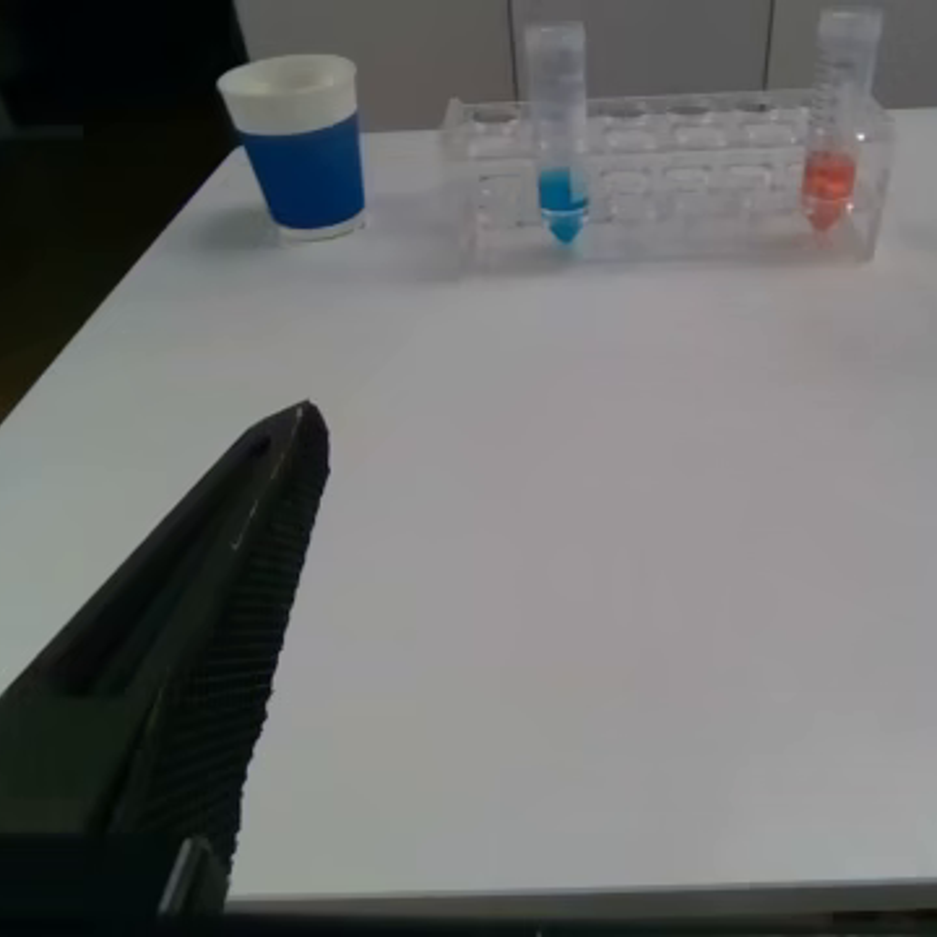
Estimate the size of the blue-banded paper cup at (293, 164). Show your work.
Physical span ≈ 10.5 cm
Endpoints: (286, 58), (298, 237)
Span in pixels = √((298 − 286)² + (237 − 58)²) = 179 px
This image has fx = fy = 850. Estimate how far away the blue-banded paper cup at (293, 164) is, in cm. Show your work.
Depth = focal length × physical span / span in pixels = 850 × 10.5 / 179 = 49.9 cm
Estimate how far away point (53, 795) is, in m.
0.064
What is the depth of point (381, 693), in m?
0.265
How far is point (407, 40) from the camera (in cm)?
120.3
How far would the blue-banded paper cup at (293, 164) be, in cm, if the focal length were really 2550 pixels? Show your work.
Depth = focal length × physical span / span in pixels = 2550 × 10.5 / 179 = 149.6 cm
